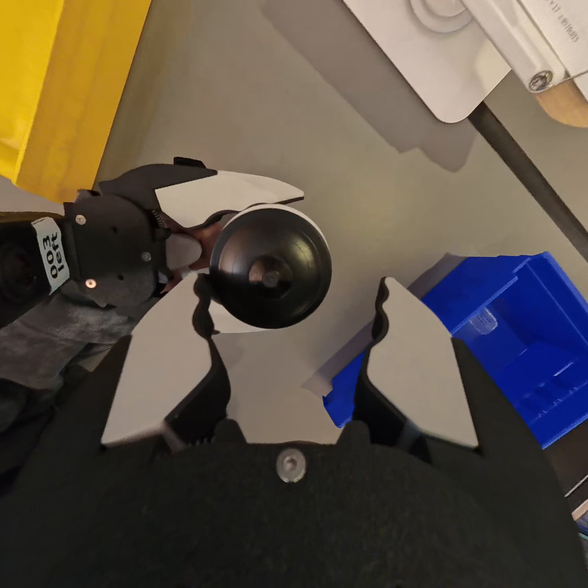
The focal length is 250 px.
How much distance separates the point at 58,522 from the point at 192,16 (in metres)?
0.403

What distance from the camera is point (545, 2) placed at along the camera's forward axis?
15.8 centimetres

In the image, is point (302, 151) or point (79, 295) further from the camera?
point (302, 151)

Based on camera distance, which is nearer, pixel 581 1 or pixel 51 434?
pixel 51 434

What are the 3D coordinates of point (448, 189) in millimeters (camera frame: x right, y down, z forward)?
(199, -135, 318)

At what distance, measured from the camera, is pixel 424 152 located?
30.5cm

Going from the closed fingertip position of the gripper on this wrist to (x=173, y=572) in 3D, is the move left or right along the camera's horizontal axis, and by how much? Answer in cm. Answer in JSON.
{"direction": "left", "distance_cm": 1.8}

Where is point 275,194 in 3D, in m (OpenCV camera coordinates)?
(-0.012, -0.063, 0.158)

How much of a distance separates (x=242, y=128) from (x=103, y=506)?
33.9 centimetres

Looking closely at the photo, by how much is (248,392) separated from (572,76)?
0.454 meters

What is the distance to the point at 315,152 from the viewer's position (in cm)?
30.0

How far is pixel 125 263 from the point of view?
0.160m

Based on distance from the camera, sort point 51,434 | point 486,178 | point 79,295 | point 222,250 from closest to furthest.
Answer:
point 51,434
point 222,250
point 79,295
point 486,178

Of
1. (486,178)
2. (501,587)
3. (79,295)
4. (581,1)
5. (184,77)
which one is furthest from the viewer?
(486,178)

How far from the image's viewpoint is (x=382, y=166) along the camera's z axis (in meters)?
0.308

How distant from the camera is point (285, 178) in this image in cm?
30.6

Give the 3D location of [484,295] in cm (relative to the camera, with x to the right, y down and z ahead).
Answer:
(19.8, 0.2, 25.7)

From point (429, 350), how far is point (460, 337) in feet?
1.173

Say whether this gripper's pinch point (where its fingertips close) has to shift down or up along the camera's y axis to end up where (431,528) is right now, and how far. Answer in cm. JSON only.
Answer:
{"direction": "down", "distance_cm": 5.0}

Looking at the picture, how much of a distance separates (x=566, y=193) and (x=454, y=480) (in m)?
0.459

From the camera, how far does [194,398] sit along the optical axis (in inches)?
2.55

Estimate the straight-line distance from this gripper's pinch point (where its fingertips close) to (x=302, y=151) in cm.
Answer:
22.6

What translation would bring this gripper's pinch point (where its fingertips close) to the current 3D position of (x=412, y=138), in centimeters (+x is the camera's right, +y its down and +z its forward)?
(14.4, -17.9, 15.8)

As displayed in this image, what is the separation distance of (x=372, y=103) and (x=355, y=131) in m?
0.035

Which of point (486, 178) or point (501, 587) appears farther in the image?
point (486, 178)

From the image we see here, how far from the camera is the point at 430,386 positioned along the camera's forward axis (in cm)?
6.9

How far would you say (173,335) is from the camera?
0.277 feet
